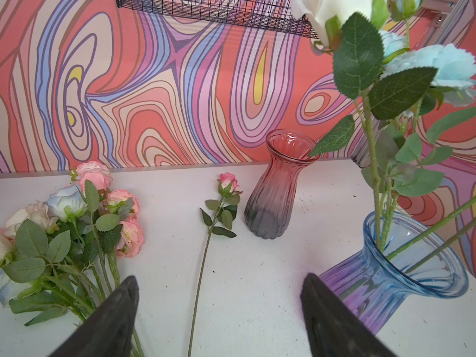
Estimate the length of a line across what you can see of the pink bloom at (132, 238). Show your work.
Actual span ~ 4.4 cm
Opposite edges: (121, 235), (144, 241)
Span in pixels = sqrt((144 - 121)**2 + (241 - 235)**2) = 24 px
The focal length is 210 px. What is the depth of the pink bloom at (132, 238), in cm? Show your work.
Distance = focal length * actual span / span in pixels = 210 * 4.4 / 24 = 38.5 cm
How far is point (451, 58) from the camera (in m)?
0.200
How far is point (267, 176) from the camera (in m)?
0.422
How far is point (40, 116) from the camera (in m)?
0.501
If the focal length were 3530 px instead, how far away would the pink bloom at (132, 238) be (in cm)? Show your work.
Distance = focal length * actual span / span in pixels = 3530 * 4.4 / 24 = 647.2 cm
